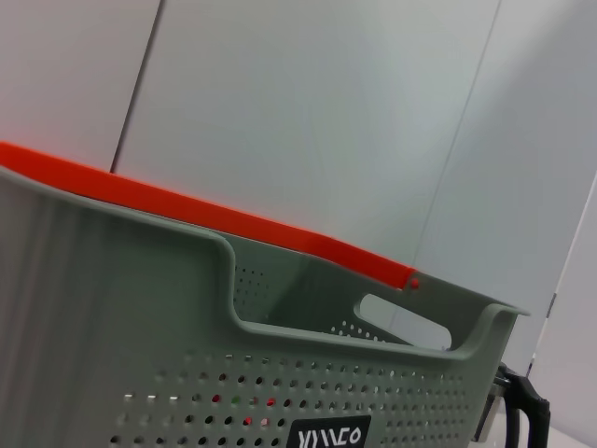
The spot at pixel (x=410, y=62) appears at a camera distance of 65 centimeters.
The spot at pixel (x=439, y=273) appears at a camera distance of 77 centimeters.
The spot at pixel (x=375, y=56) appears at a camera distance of 62 centimeters.
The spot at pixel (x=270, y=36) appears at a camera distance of 54 centimeters.
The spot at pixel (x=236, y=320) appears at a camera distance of 25 centimeters.
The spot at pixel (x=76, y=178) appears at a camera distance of 45 centimeters.
